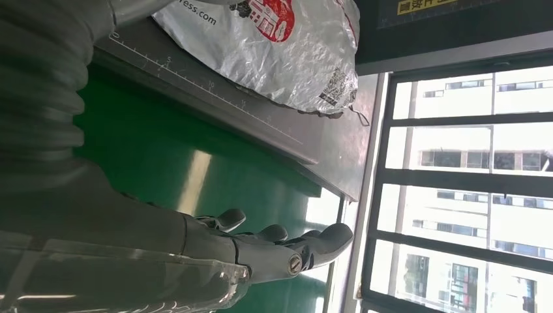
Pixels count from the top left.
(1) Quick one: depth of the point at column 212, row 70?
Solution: About 24.2 cm from the camera.
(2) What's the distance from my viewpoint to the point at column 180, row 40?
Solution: I'd estimate 21.0 cm.
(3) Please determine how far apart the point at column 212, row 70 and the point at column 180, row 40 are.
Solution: It comes to 3.8 cm.
